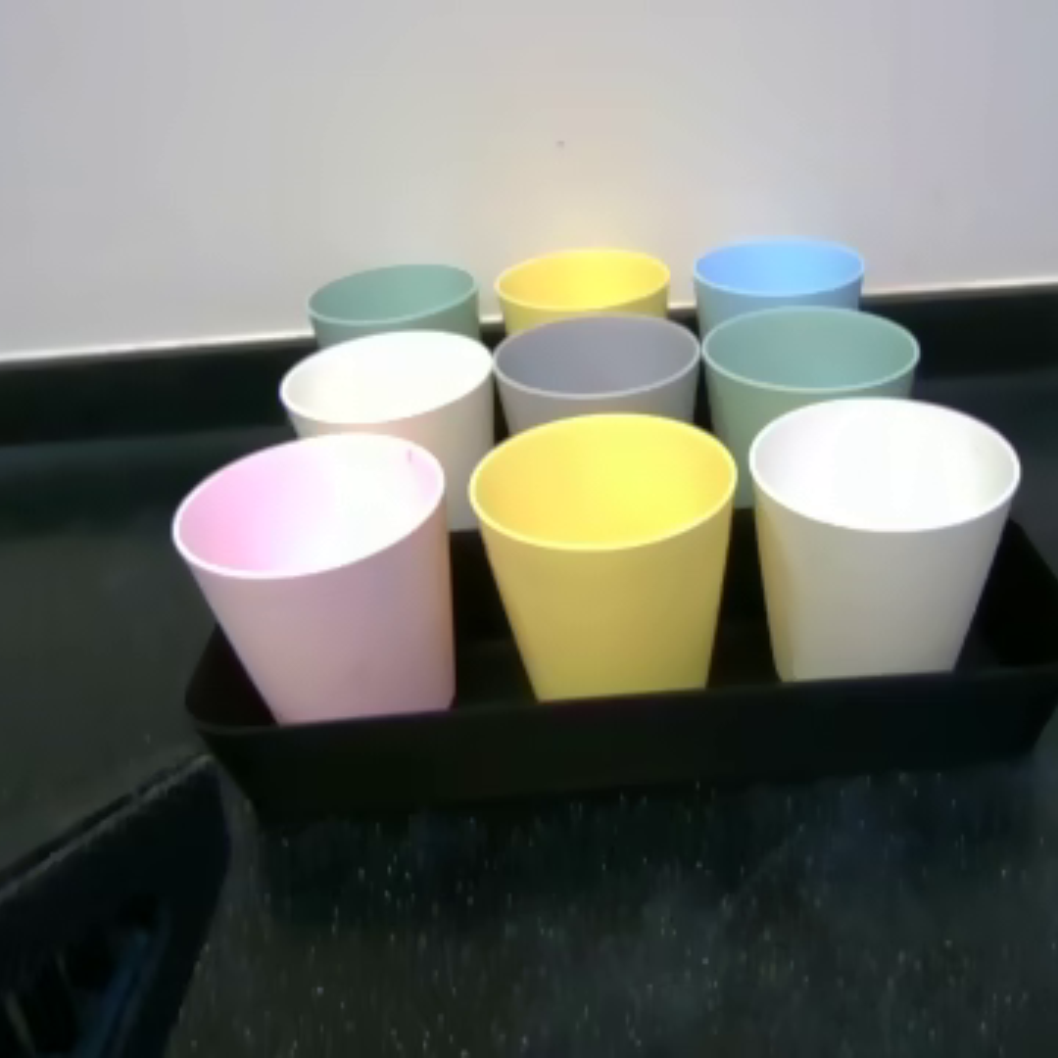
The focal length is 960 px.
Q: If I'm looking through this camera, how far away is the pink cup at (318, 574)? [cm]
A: approx. 23.7 cm
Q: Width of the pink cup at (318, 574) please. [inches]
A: approx. 2.6 in
